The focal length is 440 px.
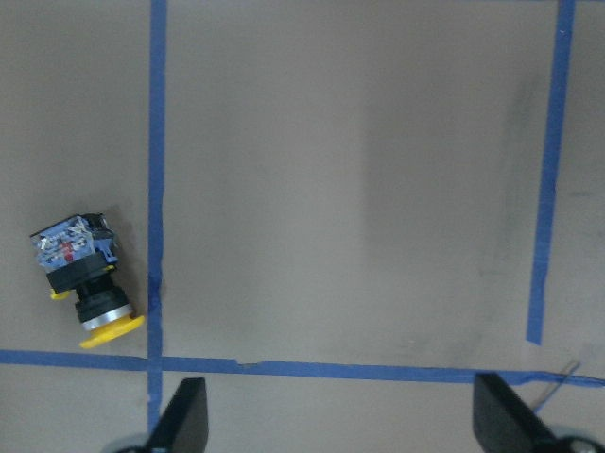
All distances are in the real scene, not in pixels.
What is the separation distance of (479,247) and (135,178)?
219 millimetres

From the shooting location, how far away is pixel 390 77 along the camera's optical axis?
263mm

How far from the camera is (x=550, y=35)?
257 millimetres

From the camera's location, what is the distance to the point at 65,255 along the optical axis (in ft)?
0.83

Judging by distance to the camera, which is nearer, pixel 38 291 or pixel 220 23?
pixel 220 23

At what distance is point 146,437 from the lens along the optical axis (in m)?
0.29

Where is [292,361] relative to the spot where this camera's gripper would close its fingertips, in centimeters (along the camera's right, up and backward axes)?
(-1.9, -2.9, -12.4)

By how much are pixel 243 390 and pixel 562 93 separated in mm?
271

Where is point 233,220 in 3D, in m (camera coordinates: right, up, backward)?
(-0.044, 0.005, -0.276)

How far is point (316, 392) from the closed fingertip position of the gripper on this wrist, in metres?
0.14

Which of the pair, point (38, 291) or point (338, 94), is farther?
point (38, 291)

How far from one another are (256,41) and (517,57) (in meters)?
0.15

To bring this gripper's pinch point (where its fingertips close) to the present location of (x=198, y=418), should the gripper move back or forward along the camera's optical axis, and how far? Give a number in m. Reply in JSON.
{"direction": "back", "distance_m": 0.026}

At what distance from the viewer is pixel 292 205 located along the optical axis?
0.27m

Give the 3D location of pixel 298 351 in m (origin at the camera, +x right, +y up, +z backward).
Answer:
(-0.004, -0.080, -0.284)

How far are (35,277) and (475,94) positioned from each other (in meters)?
0.30

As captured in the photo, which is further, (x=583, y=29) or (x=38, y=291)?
(x=38, y=291)

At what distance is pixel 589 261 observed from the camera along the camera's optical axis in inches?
10.66

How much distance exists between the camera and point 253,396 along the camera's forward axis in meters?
0.29

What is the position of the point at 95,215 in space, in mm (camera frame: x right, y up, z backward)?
(-128, 8, -269)

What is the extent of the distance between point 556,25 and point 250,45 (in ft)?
0.59

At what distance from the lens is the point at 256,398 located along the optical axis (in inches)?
11.36

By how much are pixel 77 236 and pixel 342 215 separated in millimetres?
157

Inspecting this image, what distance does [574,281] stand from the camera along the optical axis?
273 mm

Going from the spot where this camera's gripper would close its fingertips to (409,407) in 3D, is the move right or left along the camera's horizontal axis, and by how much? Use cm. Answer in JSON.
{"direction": "right", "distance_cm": 5.7}
